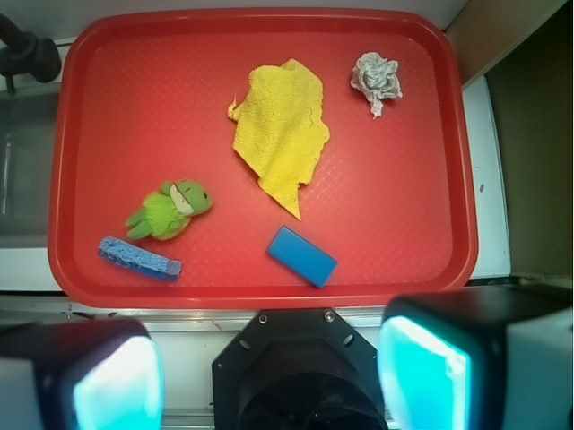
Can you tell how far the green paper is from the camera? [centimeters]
no green paper visible
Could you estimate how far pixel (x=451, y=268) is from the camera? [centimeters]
approximately 28.9 cm
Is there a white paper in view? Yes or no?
yes
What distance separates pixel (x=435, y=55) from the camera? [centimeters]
approximately 31.0 cm
